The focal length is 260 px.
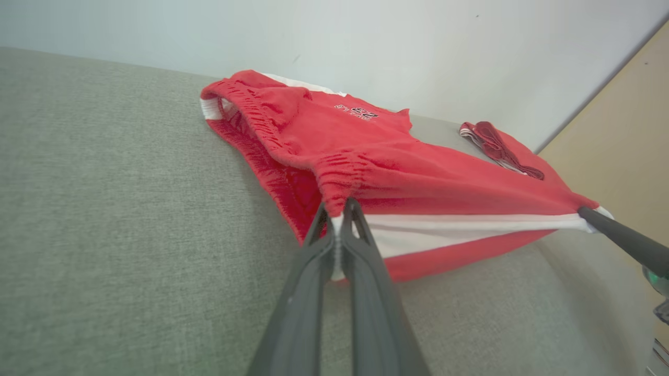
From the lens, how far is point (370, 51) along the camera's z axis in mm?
540

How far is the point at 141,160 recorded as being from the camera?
16.2 cm

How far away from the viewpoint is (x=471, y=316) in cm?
18.4

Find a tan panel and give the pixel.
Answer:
(627, 130)

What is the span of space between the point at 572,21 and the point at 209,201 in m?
1.076

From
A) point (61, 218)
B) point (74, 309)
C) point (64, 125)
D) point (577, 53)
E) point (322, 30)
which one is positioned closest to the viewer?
point (74, 309)

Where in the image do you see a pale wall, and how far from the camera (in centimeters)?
(366, 42), 52.2 centimeters

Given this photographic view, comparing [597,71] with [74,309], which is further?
[597,71]

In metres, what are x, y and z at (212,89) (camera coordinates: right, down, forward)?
(-0.094, -0.084, 0.192)

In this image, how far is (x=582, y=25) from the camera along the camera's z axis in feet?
2.357

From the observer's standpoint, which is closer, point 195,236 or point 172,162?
point 195,236

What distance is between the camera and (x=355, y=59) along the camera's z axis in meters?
0.540

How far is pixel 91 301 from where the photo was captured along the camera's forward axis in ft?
0.341

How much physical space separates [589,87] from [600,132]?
0.638 feet

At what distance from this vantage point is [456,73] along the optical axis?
26.63 inches

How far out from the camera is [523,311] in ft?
0.695

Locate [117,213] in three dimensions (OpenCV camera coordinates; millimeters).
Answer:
(-117, 8, 132)

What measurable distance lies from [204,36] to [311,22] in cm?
18.9

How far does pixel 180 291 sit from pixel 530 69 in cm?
106.1
